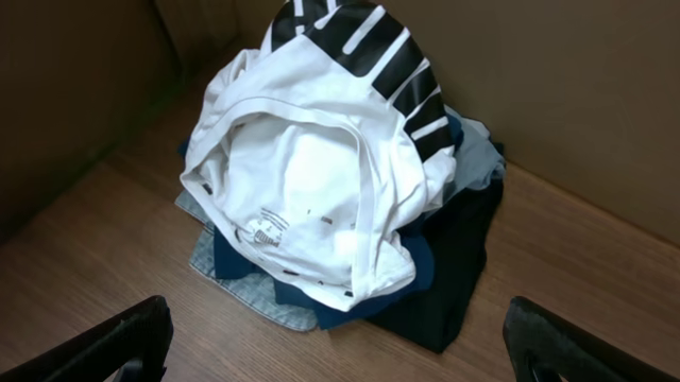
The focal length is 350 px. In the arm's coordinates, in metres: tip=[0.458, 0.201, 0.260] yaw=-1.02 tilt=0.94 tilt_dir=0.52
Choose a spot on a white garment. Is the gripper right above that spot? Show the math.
White garment: at (308, 178)
Going straight down, the gripper lands at: (326, 355)
Gap right in the image ≈ -0.019 m
Gap up in the image ≈ 0.122 m
Image right, in the arm's axes = (cos(yaw), sin(yaw)) = (cos(-1.02), sin(-1.02)) = (0.523, -0.852)
Image up, in the arm's axes = (-sin(yaw), cos(yaw)) = (0.852, 0.523)
Move = gap right × image right + gap up × image up = -0.019 × (0.523, -0.852) + 0.122 × (0.852, 0.523) = (0.094, 0.080) m
Goal = tip + move = (0.458, 0.201) + (0.094, 0.080) = (0.552, 0.281) m
Distance to move = √(0.094² + 0.080²) = 0.123 m
Lined up (within 0.02 m)? 0.123 ≥ 0.02, so no
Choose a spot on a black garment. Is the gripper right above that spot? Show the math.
Black garment: at (426, 316)
Going straight down, the gripper lands at: (326, 355)
Gap right in the image ≈ 0.090 m
Gap up in the image ≈ 0.033 m
Image right, in the arm's axes = (cos(yaw), sin(yaw)) = (cos(-1.02), sin(-1.02)) = (0.523, -0.852)
Image up, in the arm's axes = (-sin(yaw), cos(yaw)) = (0.852, 0.523)
Move = gap right × image right + gap up × image up = 0.090 × (0.523, -0.852) + 0.033 × (0.852, 0.523) = (0.075, -0.059) m
Goal = tip + move = (0.458, 0.201) + (0.075, -0.059) = (0.533, 0.142) m
Distance to move = √(0.075² + (-0.059)²) = 0.095 m
Lined up (within 0.02 m)? 0.095 ≥ 0.02, so no
